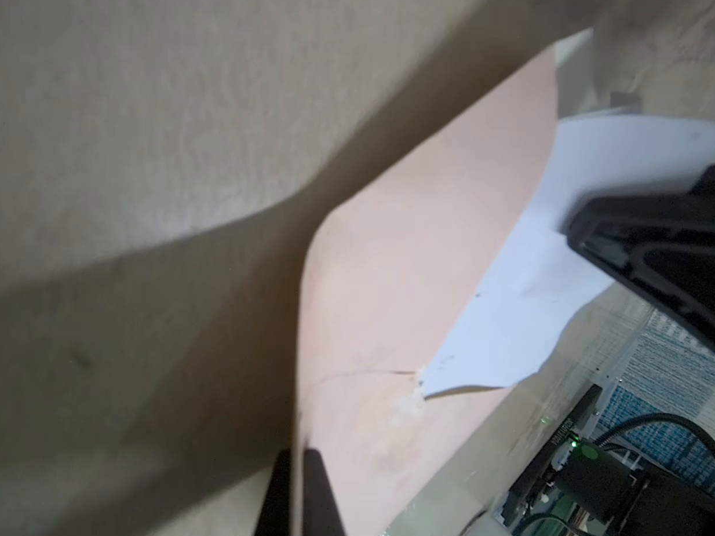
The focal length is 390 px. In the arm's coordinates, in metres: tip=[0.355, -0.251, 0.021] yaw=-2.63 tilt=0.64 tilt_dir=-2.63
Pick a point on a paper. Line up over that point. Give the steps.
Paper: at (625, 153)
Going straight down, the gripper lands at: (281, 454)
Offset right in the image ~ 0.075 m
Offset up in the image ~ 0.067 m
Image right, in the arm's axes = (cos(yaw), sin(yaw)) = (cos(-2.63), sin(-2.63)) = (-0.872, -0.490)
Image up, in the arm's axes = (-sin(yaw), cos(yaw)) = (0.490, -0.872)
Move = offset right * image right + offset up * image up = 0.075 * (-0.872, -0.490) + 0.067 * (0.490, -0.872) = (-0.033, -0.095) m
Goal = tip + move = (0.355, -0.251) + (-0.033, -0.095) = (0.322, -0.346) m
Length of the move = sqrt((-0.033)**2 + (-0.095)**2) = 0.101 m
Lined up already (within 0.02 m)? 0.101 >= 0.02, so no
